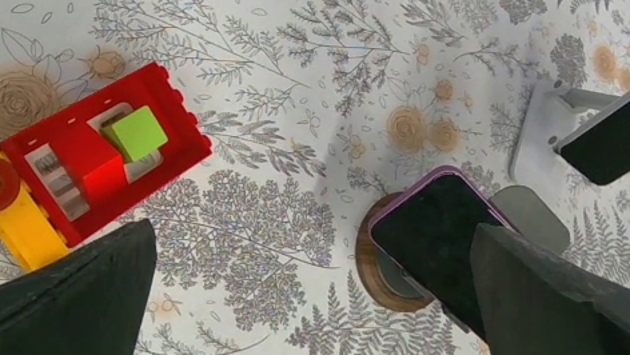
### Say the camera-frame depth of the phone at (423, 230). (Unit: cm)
Maybe 36.2 centimetres.

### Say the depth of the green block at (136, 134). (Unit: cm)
Maybe 32.8 centimetres.

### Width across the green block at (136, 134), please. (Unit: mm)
roughly 26 millimetres

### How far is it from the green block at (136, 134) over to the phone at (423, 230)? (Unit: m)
That's roughly 0.183 metres.

